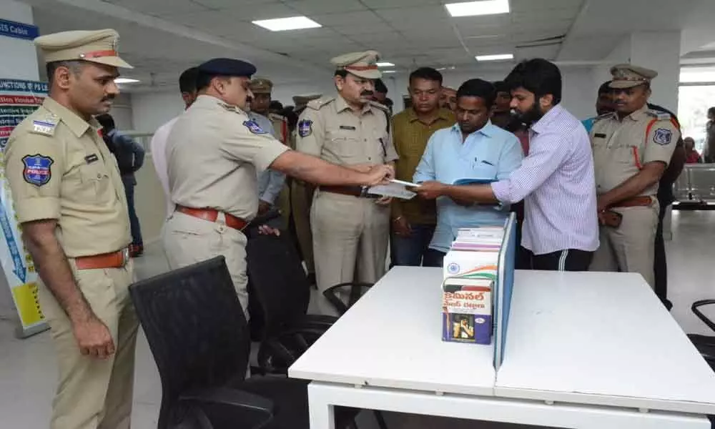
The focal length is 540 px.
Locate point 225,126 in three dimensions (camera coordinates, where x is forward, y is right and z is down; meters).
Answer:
(2.18, -0.53, -0.36)

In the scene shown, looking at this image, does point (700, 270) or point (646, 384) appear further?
point (700, 270)

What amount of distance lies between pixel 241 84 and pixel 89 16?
4500mm

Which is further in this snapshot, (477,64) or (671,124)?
(477,64)

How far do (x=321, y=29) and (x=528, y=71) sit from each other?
17.8ft

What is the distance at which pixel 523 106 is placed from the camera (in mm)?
2512

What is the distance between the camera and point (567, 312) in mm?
1827

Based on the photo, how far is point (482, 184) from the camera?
8.46 feet

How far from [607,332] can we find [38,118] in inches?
74.1

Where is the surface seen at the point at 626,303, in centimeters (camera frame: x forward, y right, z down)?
(191, 95, 31)

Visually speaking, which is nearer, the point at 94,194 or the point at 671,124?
the point at 94,194

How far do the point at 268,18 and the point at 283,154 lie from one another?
502 cm

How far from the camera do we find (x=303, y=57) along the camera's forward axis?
9.85 metres

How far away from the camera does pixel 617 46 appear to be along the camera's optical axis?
872 cm

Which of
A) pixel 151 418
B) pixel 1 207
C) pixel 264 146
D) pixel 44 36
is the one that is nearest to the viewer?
pixel 44 36

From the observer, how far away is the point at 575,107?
12883 mm

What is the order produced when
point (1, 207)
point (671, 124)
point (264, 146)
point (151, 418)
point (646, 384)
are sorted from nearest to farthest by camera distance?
point (646, 384) < point (264, 146) < point (151, 418) < point (671, 124) < point (1, 207)

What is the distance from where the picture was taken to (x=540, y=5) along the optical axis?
21.0 ft

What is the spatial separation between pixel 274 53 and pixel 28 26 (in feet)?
16.4

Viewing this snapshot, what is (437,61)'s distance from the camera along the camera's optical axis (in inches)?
444

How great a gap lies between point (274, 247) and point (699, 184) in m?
9.12

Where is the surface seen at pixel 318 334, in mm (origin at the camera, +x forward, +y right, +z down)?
(2275, -164, 504)

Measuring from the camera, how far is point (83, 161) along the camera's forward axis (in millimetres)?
1768
